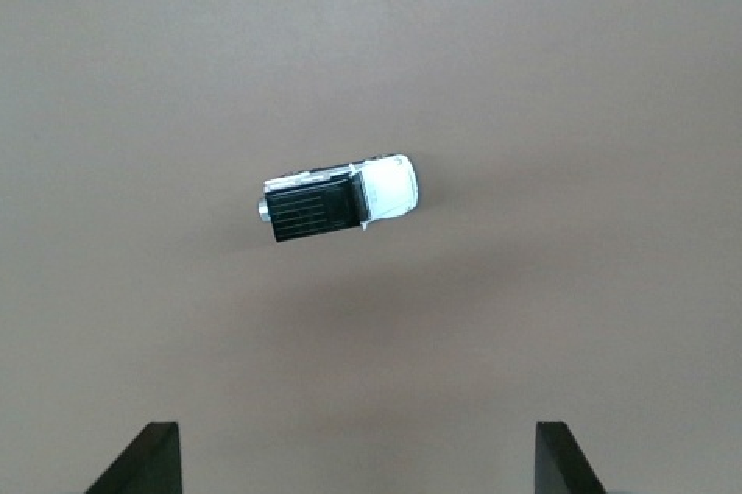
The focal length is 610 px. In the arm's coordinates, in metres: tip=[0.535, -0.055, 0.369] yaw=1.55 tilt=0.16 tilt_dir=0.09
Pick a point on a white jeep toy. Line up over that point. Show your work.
White jeep toy: pixel (340, 197)
Going straight down, the gripper lands at: (377, 185)
Gap right in the picture ~ -0.028 m
Gap up in the picture ~ -0.005 m
Picture right, in the arm's axes = (cos(yaw), sin(yaw)) = (cos(1.55), sin(1.55)) = (0.021, 1.000)
Picture up, in the arm's axes = (-sin(yaw), cos(yaw)) = (-1.000, 0.021)
Move = gap right * picture right + gap up * picture up = -0.028 * (0.021, 1.000) + (-0.005) * (-1.000, 0.021) = (0.004, -0.028) m
New position = tip + move = (0.535, -0.055) + (0.004, -0.028) = (0.539, -0.083) m
Distance to move = sqrt(0.004**2 + (-0.028)**2) = 0.028 m
Lined up to begin with (within 0.02 m)? 0.028 >= 0.02, so no
